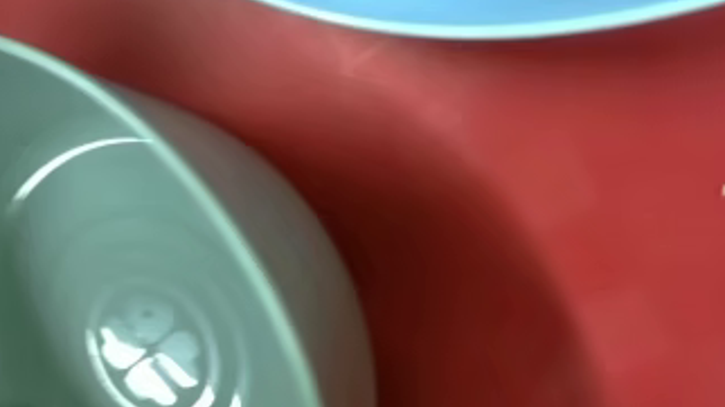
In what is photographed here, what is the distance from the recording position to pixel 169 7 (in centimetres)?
13.5

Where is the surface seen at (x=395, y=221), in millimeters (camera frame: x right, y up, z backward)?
(5, -3, -126)

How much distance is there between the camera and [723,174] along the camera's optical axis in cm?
10.7

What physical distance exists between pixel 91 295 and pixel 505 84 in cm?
9.1

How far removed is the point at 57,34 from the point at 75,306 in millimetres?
55

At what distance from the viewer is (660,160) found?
0.361 ft

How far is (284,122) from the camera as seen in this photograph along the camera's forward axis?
0.427 ft

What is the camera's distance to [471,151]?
119mm

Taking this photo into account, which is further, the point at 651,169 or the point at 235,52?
the point at 235,52

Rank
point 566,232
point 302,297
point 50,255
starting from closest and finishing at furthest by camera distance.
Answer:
point 302,297, point 566,232, point 50,255

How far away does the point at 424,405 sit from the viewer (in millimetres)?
129

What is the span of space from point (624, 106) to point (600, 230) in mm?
19

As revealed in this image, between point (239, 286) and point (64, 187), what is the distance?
4.1 centimetres

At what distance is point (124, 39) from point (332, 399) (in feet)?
0.279

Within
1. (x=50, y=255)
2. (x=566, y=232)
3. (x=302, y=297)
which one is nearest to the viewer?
(x=302, y=297)

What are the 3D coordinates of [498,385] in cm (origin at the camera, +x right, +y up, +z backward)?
(2.3, -3.1, -12.3)

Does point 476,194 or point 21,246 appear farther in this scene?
point 21,246

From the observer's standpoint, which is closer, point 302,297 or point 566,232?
point 302,297

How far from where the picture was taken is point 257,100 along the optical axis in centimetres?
13.1

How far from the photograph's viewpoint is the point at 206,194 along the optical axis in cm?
8.8

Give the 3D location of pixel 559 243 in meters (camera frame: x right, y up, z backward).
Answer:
(0.031, -0.007, -0.117)

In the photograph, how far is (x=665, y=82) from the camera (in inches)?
4.26

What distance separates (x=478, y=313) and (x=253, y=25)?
6.3 cm
